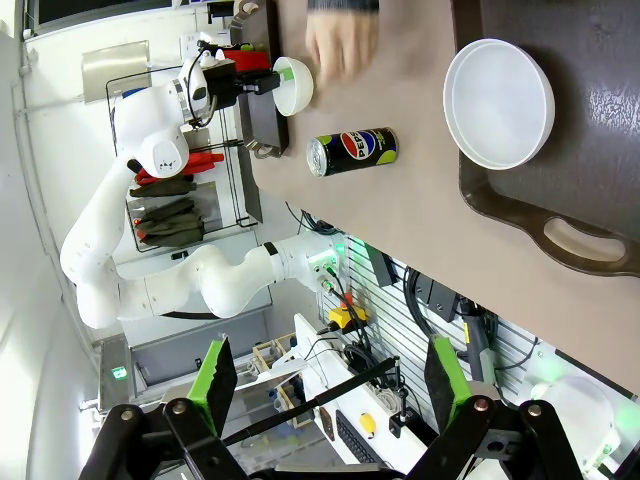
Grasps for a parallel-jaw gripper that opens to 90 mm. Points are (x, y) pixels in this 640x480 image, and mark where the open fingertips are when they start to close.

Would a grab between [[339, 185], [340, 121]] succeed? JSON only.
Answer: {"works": true}

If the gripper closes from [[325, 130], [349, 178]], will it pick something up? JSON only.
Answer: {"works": true}

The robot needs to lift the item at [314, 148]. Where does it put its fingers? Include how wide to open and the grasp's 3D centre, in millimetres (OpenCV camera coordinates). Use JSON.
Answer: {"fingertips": [[332, 126], [342, 179]], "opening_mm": 71, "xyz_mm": [22, -122, 463]}

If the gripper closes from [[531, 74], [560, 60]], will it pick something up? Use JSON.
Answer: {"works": true}

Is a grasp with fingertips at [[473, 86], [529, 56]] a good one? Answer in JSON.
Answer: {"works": false, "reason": "too_narrow"}

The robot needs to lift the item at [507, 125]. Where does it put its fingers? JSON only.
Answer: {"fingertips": [[538, 90], [565, 71]]}

